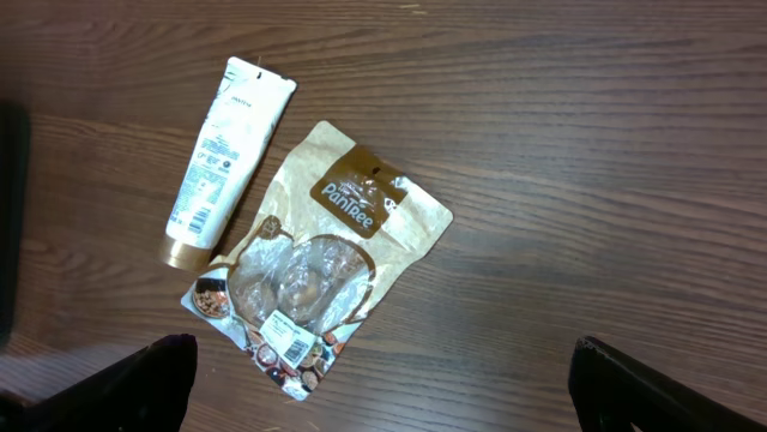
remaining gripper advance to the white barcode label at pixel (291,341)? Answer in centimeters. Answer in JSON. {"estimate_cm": 21.0}
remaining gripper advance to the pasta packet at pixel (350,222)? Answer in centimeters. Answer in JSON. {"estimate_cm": 24.2}
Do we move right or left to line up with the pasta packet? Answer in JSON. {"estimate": "left"}
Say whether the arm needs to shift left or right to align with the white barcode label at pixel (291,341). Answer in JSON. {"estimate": "left"}
